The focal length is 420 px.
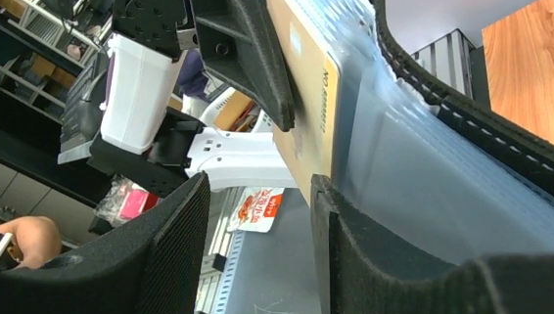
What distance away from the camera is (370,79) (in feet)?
0.34

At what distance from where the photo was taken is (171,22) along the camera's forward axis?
296mm

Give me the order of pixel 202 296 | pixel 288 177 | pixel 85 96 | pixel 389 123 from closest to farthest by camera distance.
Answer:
pixel 389 123 < pixel 288 177 < pixel 85 96 < pixel 202 296

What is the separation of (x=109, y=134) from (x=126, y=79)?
0.09 meters

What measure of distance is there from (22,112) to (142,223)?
4721mm

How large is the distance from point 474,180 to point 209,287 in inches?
31.44

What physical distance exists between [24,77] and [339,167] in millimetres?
4734

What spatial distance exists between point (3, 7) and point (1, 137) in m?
1.19

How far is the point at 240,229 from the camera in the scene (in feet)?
2.75

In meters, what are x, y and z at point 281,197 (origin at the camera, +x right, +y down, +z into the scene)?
(0.008, 0.073, 0.788)

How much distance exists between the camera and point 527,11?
21.60 inches

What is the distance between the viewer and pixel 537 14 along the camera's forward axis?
53.2cm

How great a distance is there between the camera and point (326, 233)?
102 millimetres

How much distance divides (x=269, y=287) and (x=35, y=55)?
4249 mm

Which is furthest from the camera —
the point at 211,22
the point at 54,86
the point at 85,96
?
the point at 54,86

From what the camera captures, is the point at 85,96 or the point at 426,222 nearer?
the point at 426,222

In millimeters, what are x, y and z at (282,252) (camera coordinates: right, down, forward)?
(9, 156, 701)

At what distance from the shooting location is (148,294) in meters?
0.08

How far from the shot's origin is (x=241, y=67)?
0.19 metres

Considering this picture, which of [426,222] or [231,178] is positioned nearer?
[426,222]

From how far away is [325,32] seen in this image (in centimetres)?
11.0

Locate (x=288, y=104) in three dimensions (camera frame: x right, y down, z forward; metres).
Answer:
(0.004, -0.018, 0.139)

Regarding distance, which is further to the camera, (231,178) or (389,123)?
(231,178)
